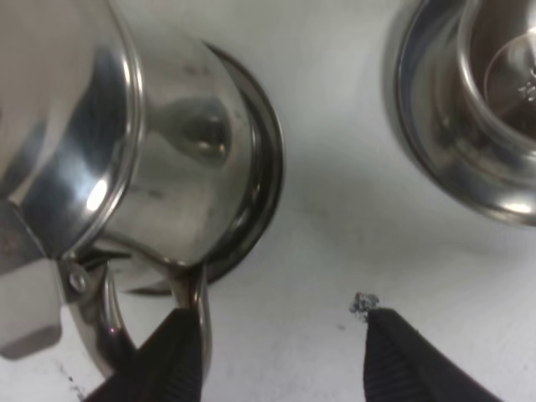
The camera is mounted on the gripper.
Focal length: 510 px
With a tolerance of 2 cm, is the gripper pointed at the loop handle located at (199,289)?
No
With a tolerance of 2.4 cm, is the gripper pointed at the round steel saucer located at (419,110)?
No
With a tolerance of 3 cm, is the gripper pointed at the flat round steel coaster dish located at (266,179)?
Yes
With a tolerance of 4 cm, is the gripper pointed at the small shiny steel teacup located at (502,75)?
No
